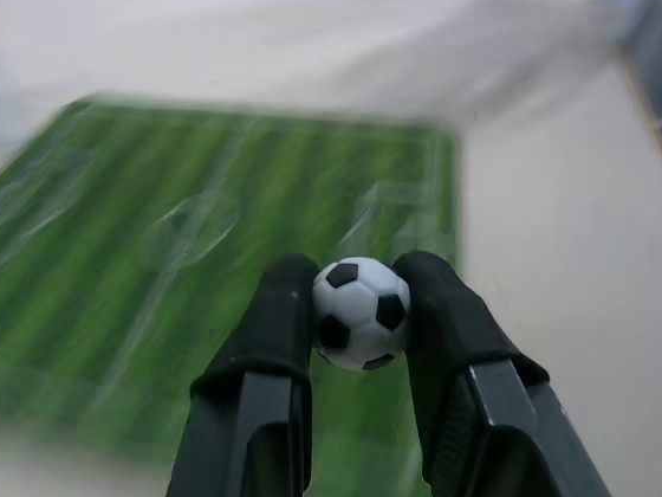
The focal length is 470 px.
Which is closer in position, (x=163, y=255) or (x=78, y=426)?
(x=78, y=426)

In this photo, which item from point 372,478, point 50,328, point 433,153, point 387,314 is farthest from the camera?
point 433,153

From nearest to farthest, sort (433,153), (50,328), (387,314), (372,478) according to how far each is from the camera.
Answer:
1. (387,314)
2. (372,478)
3. (50,328)
4. (433,153)

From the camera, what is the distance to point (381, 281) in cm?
8.8

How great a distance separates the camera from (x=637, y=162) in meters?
0.239

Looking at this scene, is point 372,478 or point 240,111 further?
point 240,111

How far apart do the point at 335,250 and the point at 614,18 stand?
1.024 feet

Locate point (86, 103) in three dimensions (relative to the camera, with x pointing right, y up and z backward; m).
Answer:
(-0.169, 0.100, -0.318)

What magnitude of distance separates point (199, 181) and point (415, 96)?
0.146 metres

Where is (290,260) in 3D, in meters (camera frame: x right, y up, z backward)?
(-0.008, -0.002, -0.091)

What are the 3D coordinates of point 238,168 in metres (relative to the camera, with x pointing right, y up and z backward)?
(-0.051, 0.044, -0.258)

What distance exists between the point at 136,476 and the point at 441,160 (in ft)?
0.651

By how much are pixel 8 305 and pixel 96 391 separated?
0.230 ft

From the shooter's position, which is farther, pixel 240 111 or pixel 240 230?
pixel 240 111

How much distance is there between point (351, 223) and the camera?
0.220 meters

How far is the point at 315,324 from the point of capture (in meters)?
0.087

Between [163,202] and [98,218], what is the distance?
3.4cm

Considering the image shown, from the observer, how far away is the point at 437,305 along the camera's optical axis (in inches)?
2.98

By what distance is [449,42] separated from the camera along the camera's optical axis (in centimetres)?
34.6

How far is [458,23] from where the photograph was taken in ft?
1.208

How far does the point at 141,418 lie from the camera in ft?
0.525

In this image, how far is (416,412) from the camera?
8.2 centimetres

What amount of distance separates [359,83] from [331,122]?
0.050 metres
